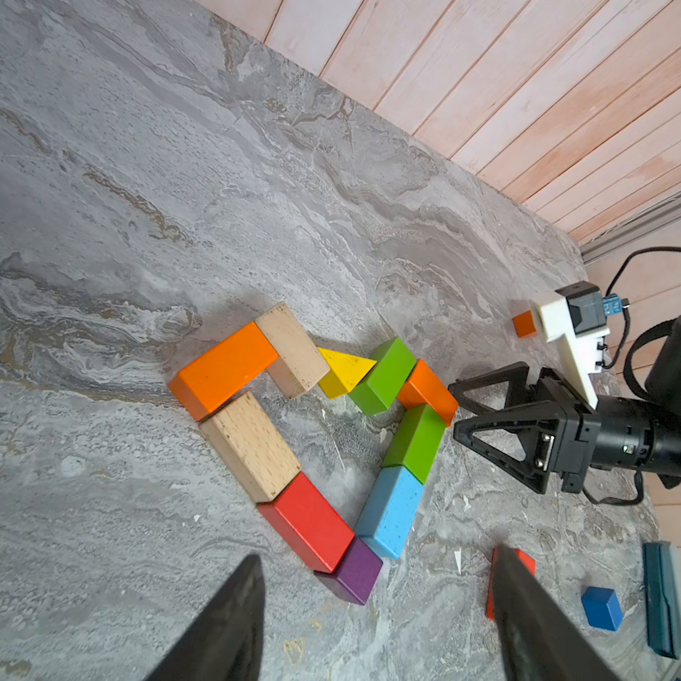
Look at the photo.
<question>How much is the width of the blue block at [383, 526] (m)?</question>
<answer>Just about 0.037m.</answer>
<question>Need depth of the purple cube at [352, 577] from the camera. Report lengths in m.</question>
<answer>Estimated at 0.250m.</answer>
<question>Estimate depth: the blue block at [383, 526]. Report lengths in m.</question>
<answer>0.275m, roughly.</answer>
